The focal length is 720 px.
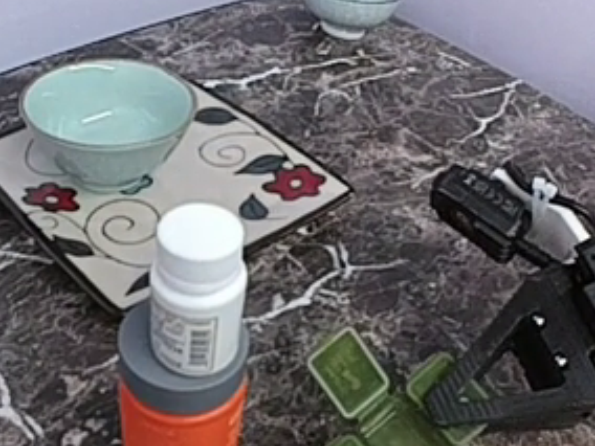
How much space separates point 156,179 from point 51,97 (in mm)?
95

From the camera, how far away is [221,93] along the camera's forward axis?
63.7 cm

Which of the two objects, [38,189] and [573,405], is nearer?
[573,405]

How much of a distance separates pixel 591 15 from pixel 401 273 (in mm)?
461

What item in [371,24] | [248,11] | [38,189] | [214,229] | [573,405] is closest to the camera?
[214,229]

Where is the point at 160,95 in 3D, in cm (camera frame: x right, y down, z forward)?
(-9.7, -9.2, 50.4)

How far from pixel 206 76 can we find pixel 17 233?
26.7 cm

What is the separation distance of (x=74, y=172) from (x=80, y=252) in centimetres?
5.7

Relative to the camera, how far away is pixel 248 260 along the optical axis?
47.2 centimetres

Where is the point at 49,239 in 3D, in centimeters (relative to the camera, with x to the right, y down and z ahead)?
(-15.5, 0.9, 43.2)

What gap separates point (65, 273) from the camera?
17.11 inches

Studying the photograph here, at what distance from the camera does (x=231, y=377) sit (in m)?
0.265

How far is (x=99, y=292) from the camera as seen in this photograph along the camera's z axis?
40.3 centimetres

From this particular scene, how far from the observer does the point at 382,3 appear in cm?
71.7

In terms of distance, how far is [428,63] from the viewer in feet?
2.464

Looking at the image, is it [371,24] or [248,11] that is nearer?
[371,24]

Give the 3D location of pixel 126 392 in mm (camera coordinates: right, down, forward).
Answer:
(-67, 67, 271)

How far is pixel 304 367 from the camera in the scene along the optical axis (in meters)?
0.407

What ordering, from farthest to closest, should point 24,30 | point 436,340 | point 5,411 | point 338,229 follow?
point 24,30 → point 338,229 → point 436,340 → point 5,411

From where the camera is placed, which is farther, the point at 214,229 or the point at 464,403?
the point at 464,403

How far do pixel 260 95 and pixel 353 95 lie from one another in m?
0.089

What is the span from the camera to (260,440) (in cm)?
36.4
